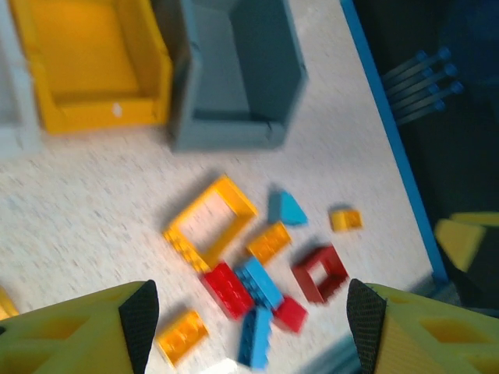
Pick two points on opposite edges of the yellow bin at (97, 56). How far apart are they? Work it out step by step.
True span ≈ 12.0 cm
Edge pixels: (30, 67), (168, 53)
Span in the image = √((168 − 30)² + (67 − 53)²) = 139 px
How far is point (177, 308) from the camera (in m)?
0.330
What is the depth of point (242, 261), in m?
0.386
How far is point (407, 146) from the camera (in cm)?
68.3
